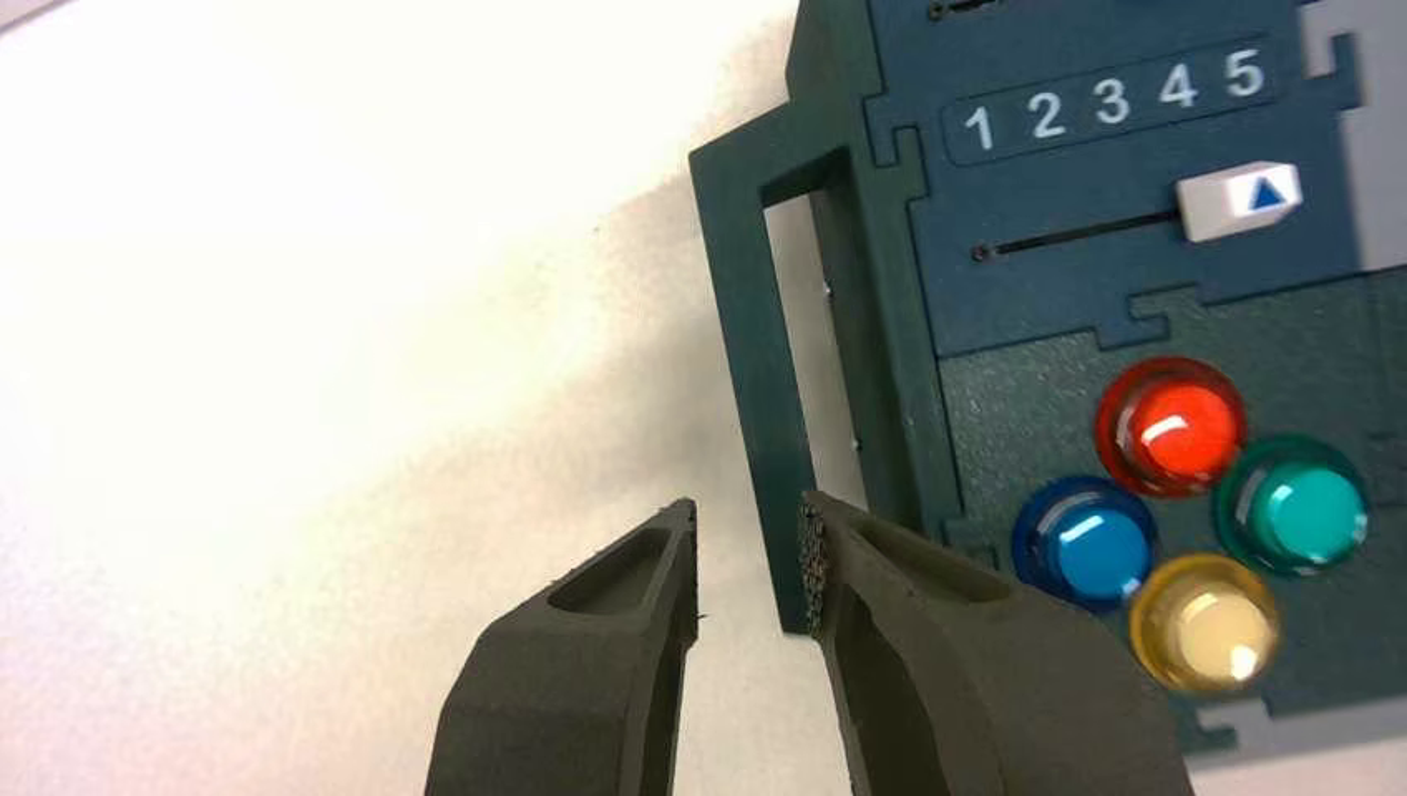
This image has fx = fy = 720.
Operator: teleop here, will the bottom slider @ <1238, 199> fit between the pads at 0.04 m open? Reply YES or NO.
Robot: YES
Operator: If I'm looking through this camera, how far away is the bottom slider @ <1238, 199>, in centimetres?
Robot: 15.0 cm
